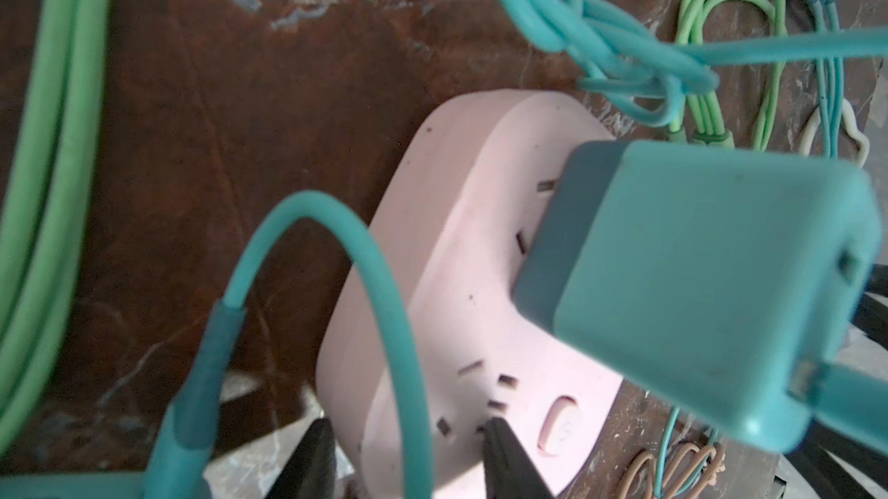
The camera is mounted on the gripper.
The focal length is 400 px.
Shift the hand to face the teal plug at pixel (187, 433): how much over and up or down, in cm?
That's 3.9 cm left and 2.3 cm up.
